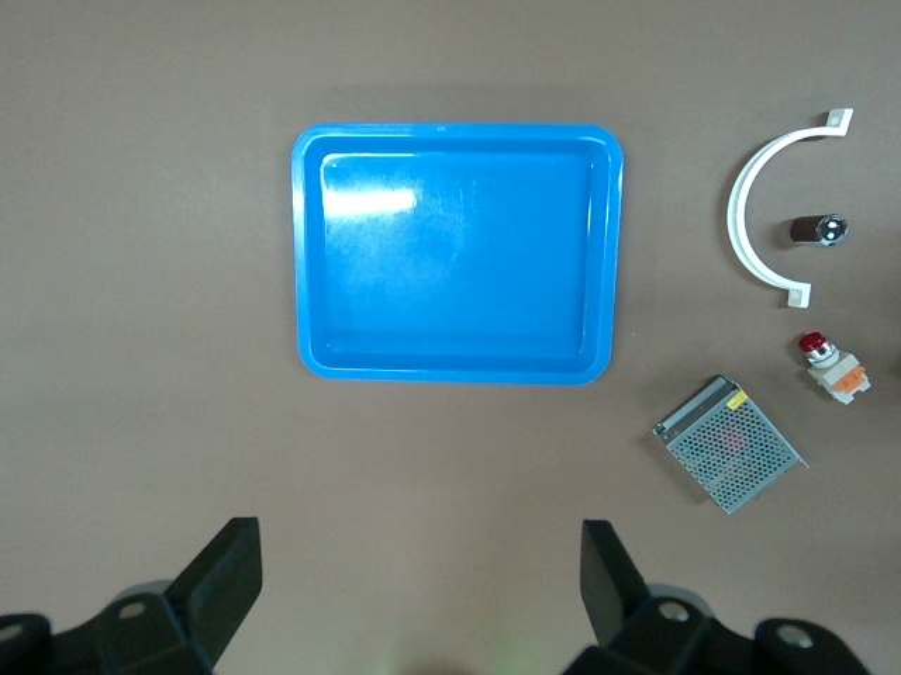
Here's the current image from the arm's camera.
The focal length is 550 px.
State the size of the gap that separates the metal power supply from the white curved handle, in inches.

4

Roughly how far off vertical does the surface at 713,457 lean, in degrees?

87

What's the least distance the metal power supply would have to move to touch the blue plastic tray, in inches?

4

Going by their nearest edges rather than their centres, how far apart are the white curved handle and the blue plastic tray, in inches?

4

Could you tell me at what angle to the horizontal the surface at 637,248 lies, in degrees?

0

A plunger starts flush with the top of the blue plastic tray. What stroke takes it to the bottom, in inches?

1

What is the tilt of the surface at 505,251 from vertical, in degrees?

90

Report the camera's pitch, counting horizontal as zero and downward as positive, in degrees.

79

